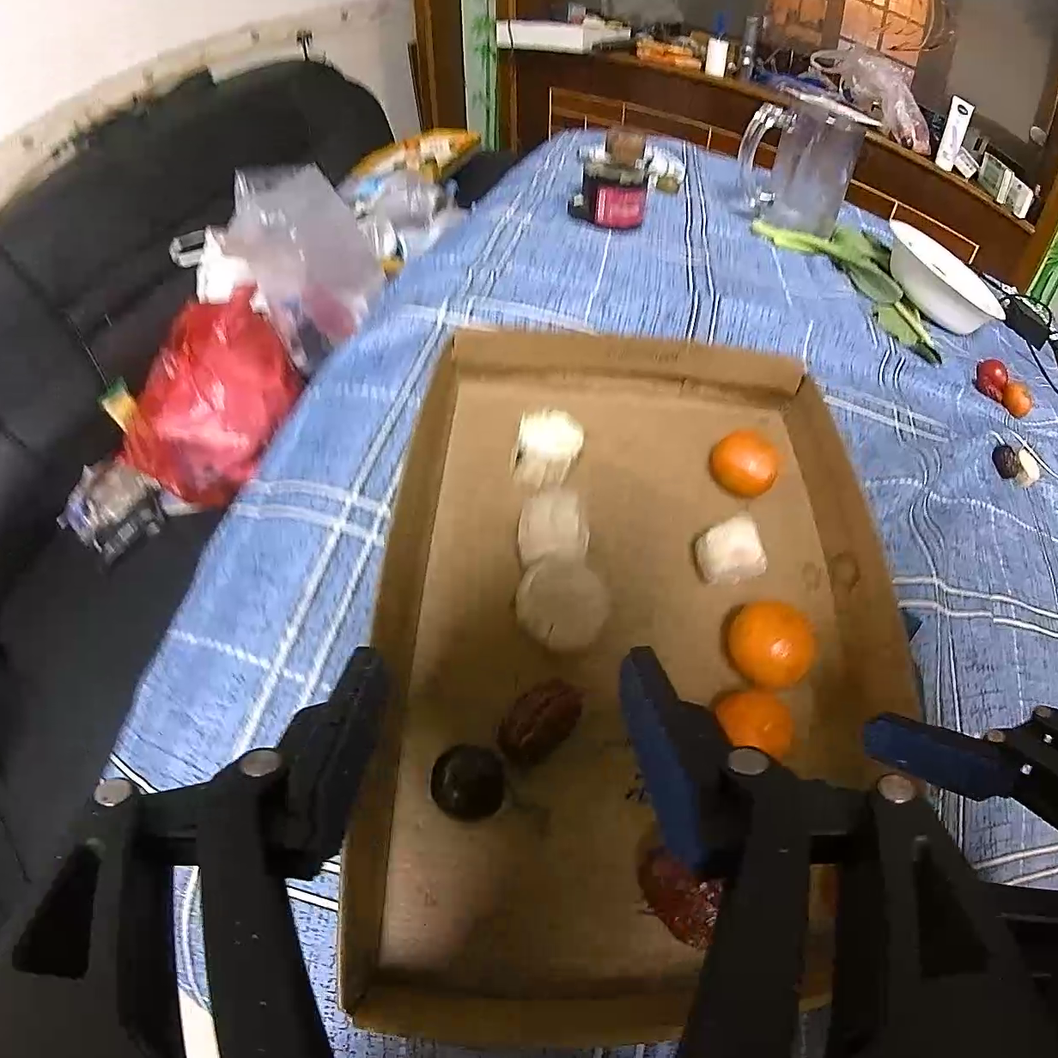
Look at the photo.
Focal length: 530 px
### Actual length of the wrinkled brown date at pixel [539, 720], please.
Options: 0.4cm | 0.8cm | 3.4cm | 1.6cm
3.4cm

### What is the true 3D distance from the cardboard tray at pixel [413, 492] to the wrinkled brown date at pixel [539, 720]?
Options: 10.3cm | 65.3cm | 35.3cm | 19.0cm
10.3cm

